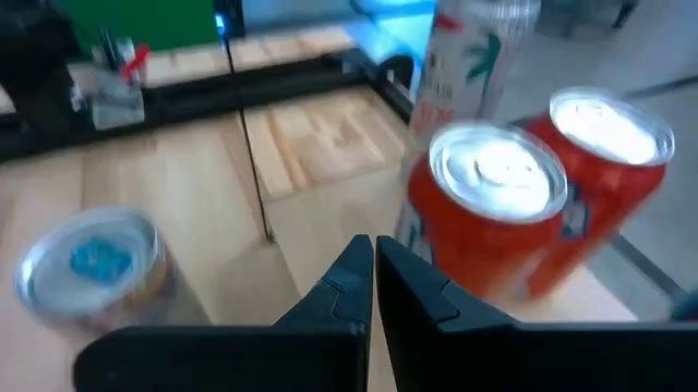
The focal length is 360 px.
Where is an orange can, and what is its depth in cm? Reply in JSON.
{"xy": [481, 216], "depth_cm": 12.6}
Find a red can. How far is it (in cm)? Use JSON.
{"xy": [609, 139], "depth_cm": 15.9}
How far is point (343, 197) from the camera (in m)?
0.291
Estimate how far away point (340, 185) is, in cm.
30.0
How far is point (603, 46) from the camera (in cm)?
258.5
